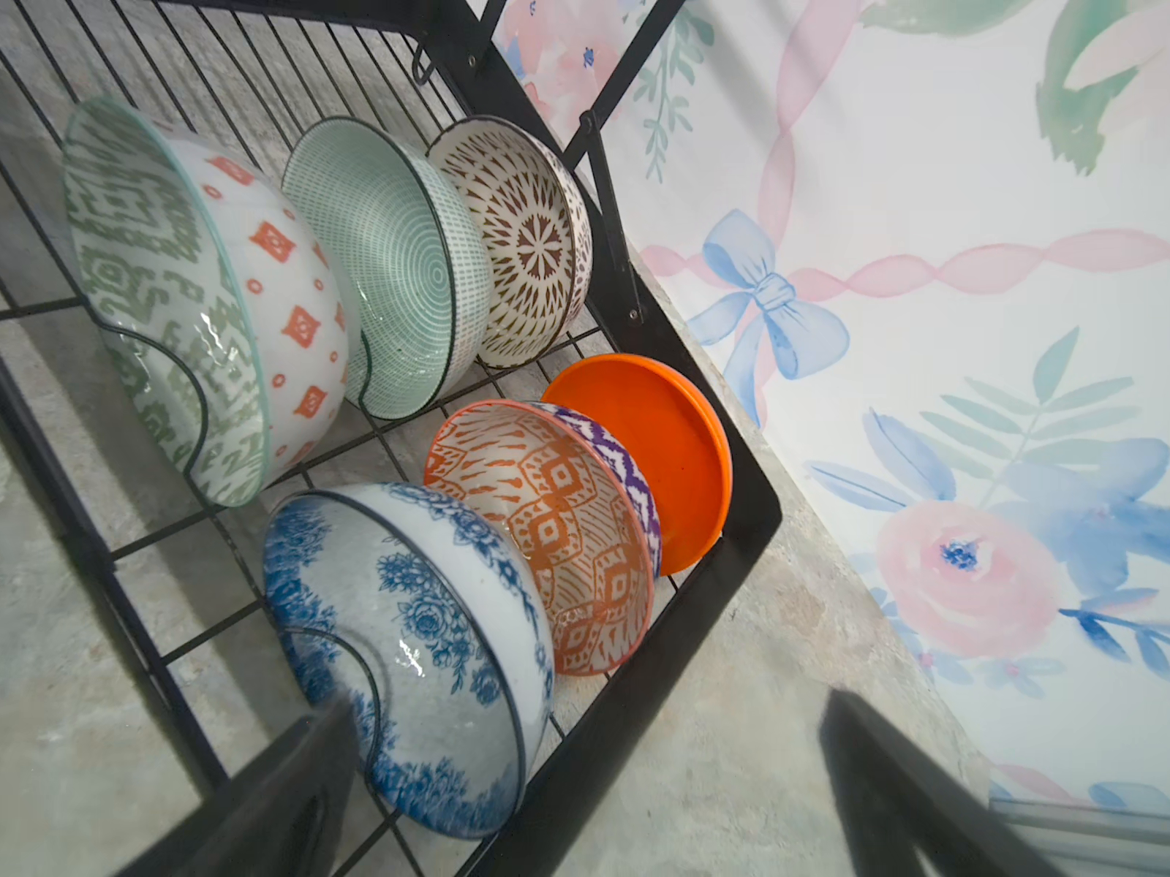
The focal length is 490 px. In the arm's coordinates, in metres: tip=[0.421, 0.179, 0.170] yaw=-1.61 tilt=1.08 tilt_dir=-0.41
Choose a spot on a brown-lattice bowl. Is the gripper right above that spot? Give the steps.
Brown-lattice bowl: at (528, 242)
Where the gripper would land: (386, 722)
Gap right in the image ≈ 0.016 m
Gap up in the image ≈ 0.206 m
Image right, in the arm's axes = (cos(yaw), sin(yaw)) = (cos(-1.61), sin(-1.61)) = (-0.039, -0.999)
Image up, in the arm's axes = (-sin(yaw), cos(yaw)) = (0.999, -0.039)
Move = gap right * image right + gap up * image up = 0.016 * (-0.039, -0.999) + 0.206 * (0.999, -0.039) = (0.205, -0.024) m
Goal = tip + move = (0.421, 0.179) + (0.205, -0.024) = (0.626, 0.155) m
Length of the move = sqrt(0.205^2 + (-0.024)^2) = 0.206 m
Lined up (within 0.02 m)? 0.206 >= 0.02, so no
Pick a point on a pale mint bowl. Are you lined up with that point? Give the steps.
Pale mint bowl: at (390, 265)
Where the gripper would land: (386, 722)
Gap right in the image ≈ -0.040 m
Gap up in the image ≈ 0.193 m
Image right, in the arm's axes = (cos(yaw), sin(yaw)) = (cos(-1.61), sin(-1.61)) = (-0.039, -0.999)
Image up, in the arm's axes = (-sin(yaw), cos(yaw)) = (0.999, -0.039)
Move = gap right * image right + gap up * image up = -0.040 * (-0.039, -0.999) + 0.193 * (0.999, -0.039) = (0.194, 0.032) m
Goal = tip + move = (0.421, 0.179) + (0.194, 0.032) = (0.615, 0.211) m
Length of the move = sqrt(0.194^2 + 0.032^2) = 0.197 m
Lined up (within 0.02 m)? 0.197 >= 0.02, so no
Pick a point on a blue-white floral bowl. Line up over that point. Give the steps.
Blue-white floral bowl: at (412, 654)
Where the gripper would land: (386, 722)
Gap right in the image ≈ 0.004 m
Gap up in the image ≈ 0.023 m
Image right, in the arm's axes = (cos(yaw), sin(yaw)) = (cos(-1.61), sin(-1.61)) = (-0.039, -0.999)
Image up, in the arm's axes = (-sin(yaw), cos(yaw)) = (0.999, -0.039)
Move = gap right * image right + gap up * image up = 0.004 * (-0.039, -0.999) + 0.023 * (0.999, -0.039) = (0.023, -0.005) m
Goal = tip + move = (0.421, 0.179) + (0.023, -0.005) = (0.444, 0.174) m
Length of the move = sqrt(0.023^2 + (-0.005)^2) = 0.024 m
Lined up already (within 0.02 m)? 0.024 >= 0.02, so no
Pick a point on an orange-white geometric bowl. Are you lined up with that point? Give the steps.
Orange-white geometric bowl: at (558, 538)
Where the gripper would land: (386, 722)
Gap right in the image ≈ 0.067 m
Gap up in the image ≈ 0.078 m
Image right, in the arm's axes = (cos(yaw), sin(yaw)) = (cos(-1.61), sin(-1.61)) = (-0.039, -0.999)
Image up, in the arm's axes = (-sin(yaw), cos(yaw)) = (0.999, -0.039)
Move = gap right * image right + gap up * image up = 0.067 * (-0.039, -0.999) + 0.078 * (0.999, -0.039) = (0.075, -0.070) m
Goal = tip + move = (0.421, 0.179) + (0.075, -0.070) = (0.496, 0.109) m
Length of the move = sqrt(0.075^2 + (-0.070)^2) = 0.103 m
Lined up (within 0.02 m)? 0.103 >= 0.02, so no
